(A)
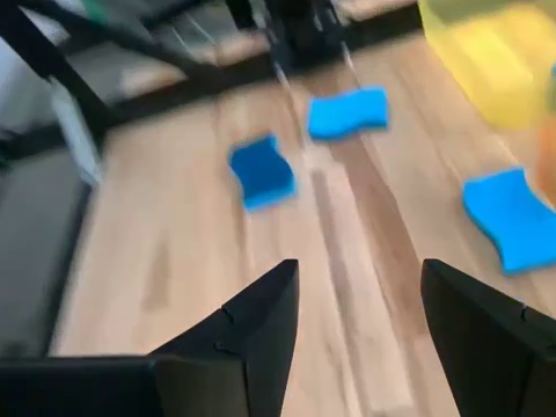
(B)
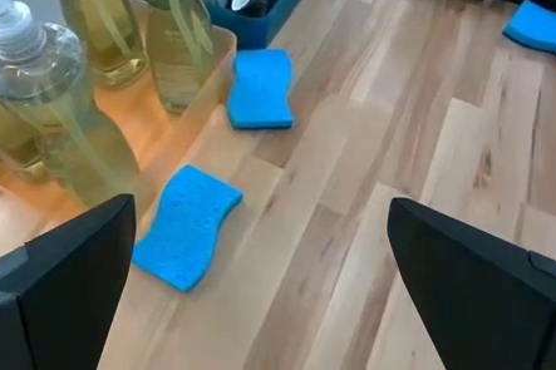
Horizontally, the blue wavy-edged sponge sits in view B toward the left.
